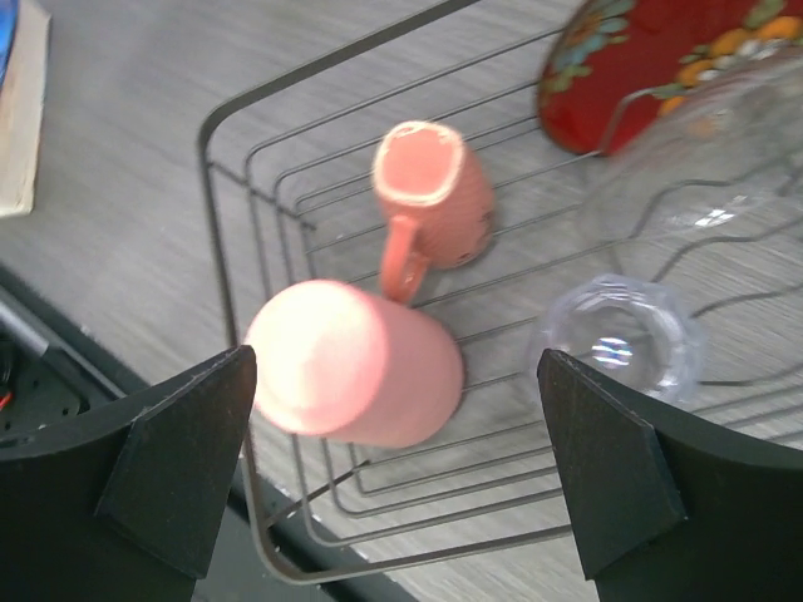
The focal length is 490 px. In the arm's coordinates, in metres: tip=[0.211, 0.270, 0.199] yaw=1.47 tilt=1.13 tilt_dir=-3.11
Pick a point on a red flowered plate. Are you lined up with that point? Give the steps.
Red flowered plate: at (643, 50)
Going straight down, the gripper lands at: (464, 390)
Offset right in the picture ≈ 0.105 m
Offset up in the picture ≈ 0.170 m
Picture right, in the arm's axes = (cos(yaw), sin(yaw)) = (cos(1.47), sin(1.47)) = (0.101, 0.995)
Picture up, in the arm's axes = (-sin(yaw), cos(yaw)) = (-0.995, 0.101)
Move = offset right × picture right + offset up × picture up = 0.105 × (0.101, 0.995) + 0.170 × (-0.995, 0.101) = (-0.159, 0.122) m
Goal = tip + move = (0.211, 0.270) + (-0.159, 0.122) = (0.052, 0.392) m
Length of the move = √((-0.159)² + 0.122²) = 0.200 m
Lined up (within 0.02 m)? 0.200 ≥ 0.02, so no
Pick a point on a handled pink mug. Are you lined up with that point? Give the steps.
Handled pink mug: at (430, 184)
Going straight down, the gripper lands at: (464, 390)
Offset right in the picture ≈ -0.002 m
Offset up in the picture ≈ 0.092 m
Picture right, in the arm's axes = (cos(yaw), sin(yaw)) = (cos(1.47), sin(1.47)) = (0.101, 0.995)
Picture up, in the arm's axes = (-sin(yaw), cos(yaw)) = (-0.995, 0.101)
Move = offset right × picture right + offset up × picture up = -0.002 × (0.101, 0.995) + 0.092 × (-0.995, 0.101) = (-0.092, 0.007) m
Goal = tip + move = (0.211, 0.270) + (-0.092, 0.007) = (0.119, 0.277) m
Length of the move = √((-0.092)² + 0.007²) = 0.092 m
Lined up (within 0.02 m)? 0.092 ≥ 0.02, so no
